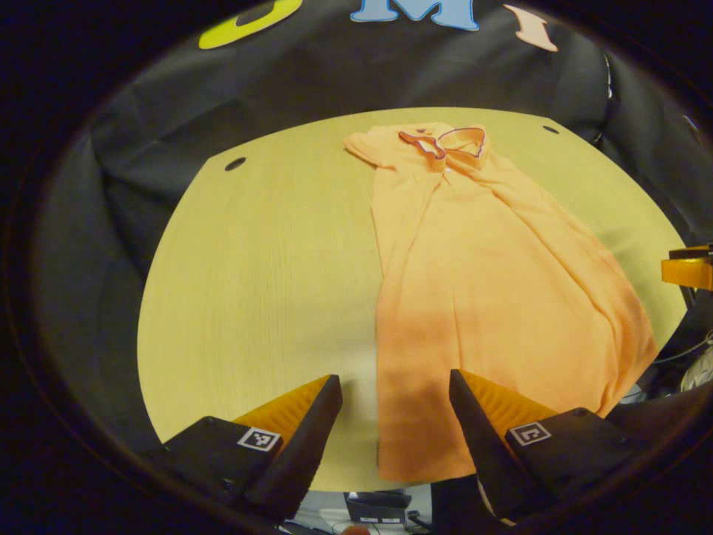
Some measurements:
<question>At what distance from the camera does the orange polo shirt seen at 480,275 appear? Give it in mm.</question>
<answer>The picture puts the orange polo shirt seen at 480,275 at a depth of 206 mm.</answer>
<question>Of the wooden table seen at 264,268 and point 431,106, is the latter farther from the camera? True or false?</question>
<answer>true</answer>
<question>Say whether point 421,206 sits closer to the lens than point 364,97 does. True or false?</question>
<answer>true</answer>
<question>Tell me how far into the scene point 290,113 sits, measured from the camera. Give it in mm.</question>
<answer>Point 290,113 sits 511 mm from the camera.</answer>
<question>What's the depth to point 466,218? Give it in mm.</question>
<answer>The depth of point 466,218 is 250 mm.</answer>
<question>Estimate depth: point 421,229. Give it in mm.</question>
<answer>Looking through the camera, point 421,229 is about 247 mm away.</answer>
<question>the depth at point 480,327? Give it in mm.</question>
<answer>From the look of it, point 480,327 is 179 mm from the camera.</answer>
